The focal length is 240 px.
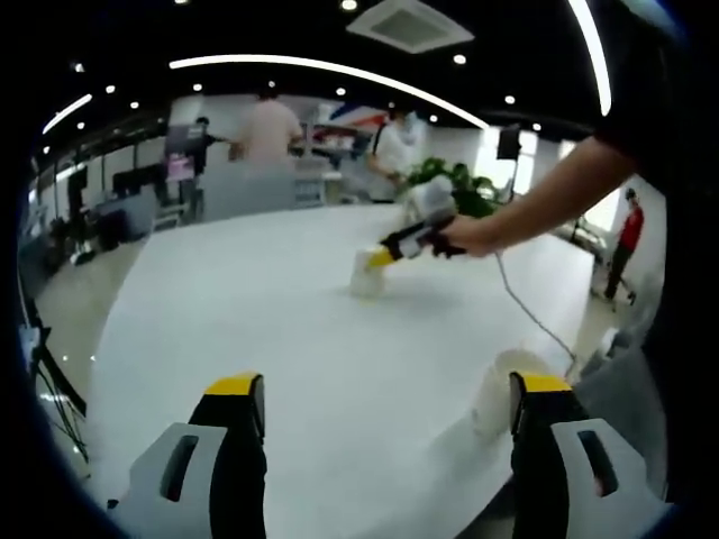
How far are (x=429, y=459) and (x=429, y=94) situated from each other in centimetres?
508.6

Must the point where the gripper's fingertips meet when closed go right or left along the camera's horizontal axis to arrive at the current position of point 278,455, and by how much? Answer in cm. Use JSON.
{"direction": "left", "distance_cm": 10.8}

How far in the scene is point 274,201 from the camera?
3.347ft

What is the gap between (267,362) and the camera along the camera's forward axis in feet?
0.980

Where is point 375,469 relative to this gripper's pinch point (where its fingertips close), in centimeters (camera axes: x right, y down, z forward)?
(-0.3, 15.4, 6.4)

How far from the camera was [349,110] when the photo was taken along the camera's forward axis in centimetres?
455.9

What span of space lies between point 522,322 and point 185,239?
1.066 meters

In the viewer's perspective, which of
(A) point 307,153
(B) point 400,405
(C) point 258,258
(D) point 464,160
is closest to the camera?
(B) point 400,405

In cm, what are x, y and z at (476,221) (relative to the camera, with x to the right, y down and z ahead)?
(15.9, -8.7, 36.8)

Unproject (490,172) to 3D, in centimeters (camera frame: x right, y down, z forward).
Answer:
(255.3, -237.6, 481.2)

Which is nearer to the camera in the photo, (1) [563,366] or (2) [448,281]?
(1) [563,366]

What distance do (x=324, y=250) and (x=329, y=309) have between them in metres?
0.283

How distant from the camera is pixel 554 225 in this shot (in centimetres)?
28.9

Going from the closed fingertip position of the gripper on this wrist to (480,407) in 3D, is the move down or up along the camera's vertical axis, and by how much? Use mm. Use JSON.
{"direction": "down", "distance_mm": 94}

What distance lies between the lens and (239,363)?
0.931 ft

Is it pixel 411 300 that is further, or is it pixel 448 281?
pixel 448 281

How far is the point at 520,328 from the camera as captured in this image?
0.439 meters

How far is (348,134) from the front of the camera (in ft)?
15.597

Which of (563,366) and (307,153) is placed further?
(307,153)

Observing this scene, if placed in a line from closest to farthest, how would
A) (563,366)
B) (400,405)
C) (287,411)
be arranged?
1. (287,411)
2. (400,405)
3. (563,366)

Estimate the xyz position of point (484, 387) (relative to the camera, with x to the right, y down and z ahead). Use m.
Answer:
(0.107, 0.118, 0.211)

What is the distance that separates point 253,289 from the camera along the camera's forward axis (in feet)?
1.490

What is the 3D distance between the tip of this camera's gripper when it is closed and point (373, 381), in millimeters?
201

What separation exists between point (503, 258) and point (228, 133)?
16.785 feet

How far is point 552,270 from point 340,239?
32.93 inches

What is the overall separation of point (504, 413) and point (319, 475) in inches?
7.78

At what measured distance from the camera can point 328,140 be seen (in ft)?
15.029
